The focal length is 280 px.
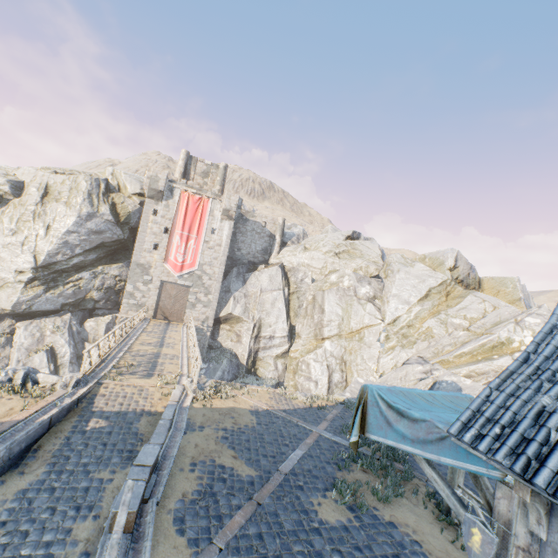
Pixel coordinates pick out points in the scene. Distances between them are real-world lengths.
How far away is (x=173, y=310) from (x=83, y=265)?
935 cm

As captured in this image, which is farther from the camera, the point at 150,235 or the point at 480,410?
the point at 150,235

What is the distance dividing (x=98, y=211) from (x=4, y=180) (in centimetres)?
936

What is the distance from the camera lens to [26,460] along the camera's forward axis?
7176mm

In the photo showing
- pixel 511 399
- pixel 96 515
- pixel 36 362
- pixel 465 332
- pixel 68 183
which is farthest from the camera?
pixel 68 183

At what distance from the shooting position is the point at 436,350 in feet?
68.5

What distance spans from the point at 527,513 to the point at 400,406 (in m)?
2.43

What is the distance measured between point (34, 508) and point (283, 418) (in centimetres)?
751

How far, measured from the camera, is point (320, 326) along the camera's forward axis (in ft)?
90.1

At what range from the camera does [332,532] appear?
5980 millimetres

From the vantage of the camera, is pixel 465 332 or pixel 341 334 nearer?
pixel 465 332

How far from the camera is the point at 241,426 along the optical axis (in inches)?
387

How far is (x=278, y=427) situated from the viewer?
10305mm

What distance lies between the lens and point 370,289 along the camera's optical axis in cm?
2750

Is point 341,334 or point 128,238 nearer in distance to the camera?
point 341,334

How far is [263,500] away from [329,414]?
654 centimetres

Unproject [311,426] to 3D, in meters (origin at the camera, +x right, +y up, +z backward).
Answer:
(1.27, -5.74, -10.83)

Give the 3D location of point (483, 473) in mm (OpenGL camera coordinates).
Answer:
(2865, -2731, -3910)

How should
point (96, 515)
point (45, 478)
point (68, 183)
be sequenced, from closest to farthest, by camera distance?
point (96, 515)
point (45, 478)
point (68, 183)

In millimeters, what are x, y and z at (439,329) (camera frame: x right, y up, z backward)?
(13072, -4074, -22672)

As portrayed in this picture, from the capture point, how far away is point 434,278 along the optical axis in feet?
84.2

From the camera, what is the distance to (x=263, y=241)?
35062mm

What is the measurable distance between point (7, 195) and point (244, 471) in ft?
114
